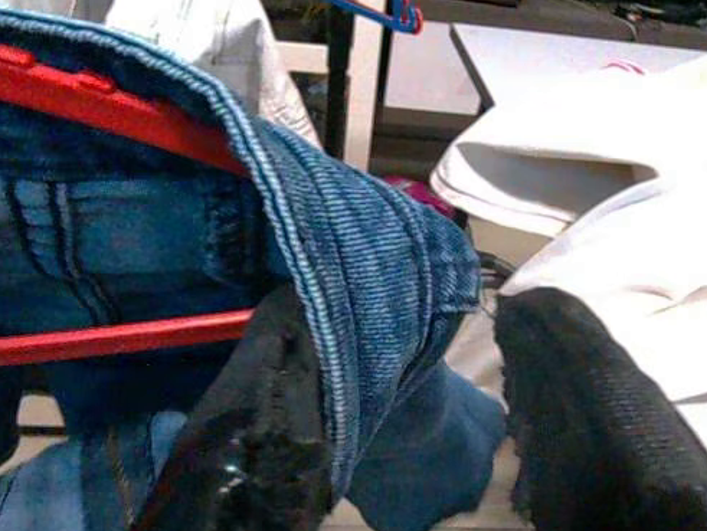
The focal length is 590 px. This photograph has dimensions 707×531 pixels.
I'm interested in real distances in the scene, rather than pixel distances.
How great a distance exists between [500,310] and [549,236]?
1.046 feet

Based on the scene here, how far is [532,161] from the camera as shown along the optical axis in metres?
0.38

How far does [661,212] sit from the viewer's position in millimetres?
310

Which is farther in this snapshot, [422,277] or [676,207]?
[676,207]

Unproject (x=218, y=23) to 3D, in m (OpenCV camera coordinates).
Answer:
(-0.125, -0.225, 0.543)

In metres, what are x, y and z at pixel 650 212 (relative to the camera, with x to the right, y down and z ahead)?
(0.166, -0.030, 0.316)

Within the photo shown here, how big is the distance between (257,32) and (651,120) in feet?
1.20

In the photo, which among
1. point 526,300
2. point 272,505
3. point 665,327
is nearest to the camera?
point 272,505

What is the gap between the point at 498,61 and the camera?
66.1 centimetres

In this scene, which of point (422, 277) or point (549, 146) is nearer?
point (422, 277)

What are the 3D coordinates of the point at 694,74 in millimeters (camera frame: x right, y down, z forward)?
(233, -131, 384)

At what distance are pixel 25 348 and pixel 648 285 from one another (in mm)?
295

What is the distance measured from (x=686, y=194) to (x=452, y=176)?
0.14 metres

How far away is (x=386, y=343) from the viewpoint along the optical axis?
9.5 cm

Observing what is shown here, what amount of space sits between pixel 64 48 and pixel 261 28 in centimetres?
49.5

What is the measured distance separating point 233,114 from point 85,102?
0.03m

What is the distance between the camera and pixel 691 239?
0.969 feet

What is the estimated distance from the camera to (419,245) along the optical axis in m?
0.10

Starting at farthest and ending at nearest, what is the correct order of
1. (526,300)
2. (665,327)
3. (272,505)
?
1. (665,327)
2. (526,300)
3. (272,505)

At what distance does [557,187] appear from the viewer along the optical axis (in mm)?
384

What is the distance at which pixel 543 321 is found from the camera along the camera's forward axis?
82 millimetres

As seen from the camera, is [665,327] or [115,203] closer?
[115,203]

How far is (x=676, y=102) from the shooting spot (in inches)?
14.16
